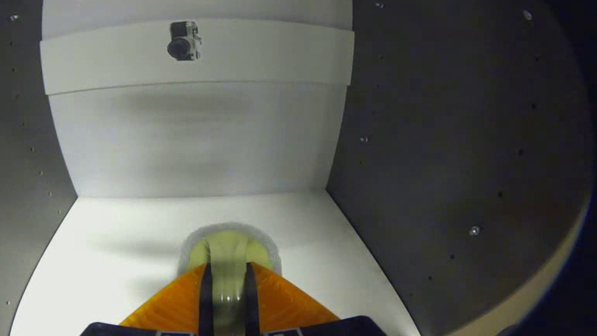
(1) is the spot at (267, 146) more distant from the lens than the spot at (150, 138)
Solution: Yes.
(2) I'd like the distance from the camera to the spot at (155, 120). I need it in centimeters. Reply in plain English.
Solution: It's roughly 23.0 cm from the lens.
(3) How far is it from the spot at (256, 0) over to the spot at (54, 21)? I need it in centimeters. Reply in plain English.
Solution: 23.2 cm or so.
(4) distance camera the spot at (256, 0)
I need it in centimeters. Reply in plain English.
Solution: About 20.0 cm from the camera.
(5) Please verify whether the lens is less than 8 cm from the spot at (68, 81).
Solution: No.
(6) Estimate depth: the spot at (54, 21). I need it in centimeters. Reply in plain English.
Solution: Roughly 11.8 cm from the viewpoint.
